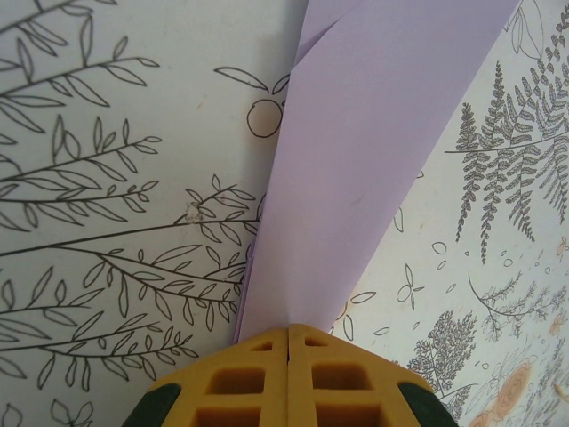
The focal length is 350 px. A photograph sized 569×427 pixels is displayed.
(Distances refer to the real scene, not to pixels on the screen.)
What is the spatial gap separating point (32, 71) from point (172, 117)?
0.84 inches

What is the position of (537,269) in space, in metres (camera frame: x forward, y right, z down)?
(0.181, 0.134, 0.029)

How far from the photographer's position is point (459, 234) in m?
0.129

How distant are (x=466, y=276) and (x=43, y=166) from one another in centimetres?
14.6

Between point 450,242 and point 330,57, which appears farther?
point 450,242

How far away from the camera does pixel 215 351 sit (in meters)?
0.084

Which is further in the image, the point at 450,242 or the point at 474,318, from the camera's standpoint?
the point at 474,318

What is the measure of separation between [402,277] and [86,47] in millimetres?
106

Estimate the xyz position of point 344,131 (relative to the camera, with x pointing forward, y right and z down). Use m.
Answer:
(0.086, 0.016, -0.020)

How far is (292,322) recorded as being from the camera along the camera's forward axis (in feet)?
0.307

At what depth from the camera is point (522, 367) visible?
0.212 metres

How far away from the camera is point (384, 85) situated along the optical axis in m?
0.090

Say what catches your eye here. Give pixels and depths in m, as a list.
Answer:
- paper [373, 151]: 0.093 m
- cloth [107, 178]: 0.061 m

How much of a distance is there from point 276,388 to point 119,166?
0.048 meters

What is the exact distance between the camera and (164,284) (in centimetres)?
7.2

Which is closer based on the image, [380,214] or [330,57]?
[330,57]

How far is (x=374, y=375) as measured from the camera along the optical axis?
0.214ft

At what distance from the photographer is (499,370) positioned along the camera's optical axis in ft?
0.631
